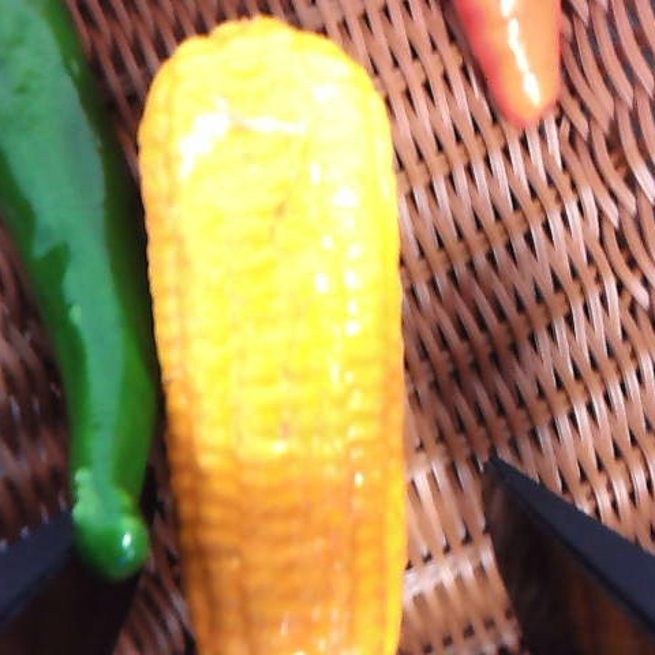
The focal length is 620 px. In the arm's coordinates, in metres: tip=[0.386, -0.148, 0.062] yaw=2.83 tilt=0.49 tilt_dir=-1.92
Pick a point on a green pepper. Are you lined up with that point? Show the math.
Green pepper: at (51, 261)
Where the gripper would land: (326, 477)
Error right in the picture ≈ -0.051 m
Error up in the picture ≈ 0.041 m
Picture right, in the arm's axes = (cos(yaw), sin(yaw)) = (cos(2.83), sin(2.83)) = (-0.952, 0.307)
Picture up, in the arm's axes = (-sin(yaw), cos(yaw)) = (-0.307, -0.952)
Move = error right × picture right + error up × picture up = -0.051 × (-0.952, 0.307) + 0.041 × (-0.307, -0.952) = (0.036, -0.055) m
Goal = tip + move = (0.386, -0.148) + (0.036, -0.055) = (0.422, -0.203) m
Length of the move = √(0.036² + (-0.055)²) = 0.066 m
Lined up (within 0.02 m)? 0.066 ≥ 0.02, so no
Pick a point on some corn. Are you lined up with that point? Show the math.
Corn: at (276, 341)
Where the gripper would land: (326, 477)
Error right in the picture ≈ -0.009 m
Error up in the picture ≈ 0.024 m
Picture right, in the arm's axes = (cos(yaw), sin(yaw)) = (cos(2.83), sin(2.83)) = (-0.952, 0.307)
Picture up, in the arm's axes = (-sin(yaw), cos(yaw)) = (-0.307, -0.952)
Move = error right × picture right + error up × picture up = -0.009 × (-0.952, 0.307) + 0.024 × (-0.307, -0.952) = (0.001, -0.026) m
Goal = tip + move = (0.386, -0.148) + (0.001, -0.026) = (0.387, -0.174) m
Length of the move = √(0.001² + (-0.026)²) = 0.026 m
Lined up (within 0.02 m)? 0.026 ≥ 0.02, so no
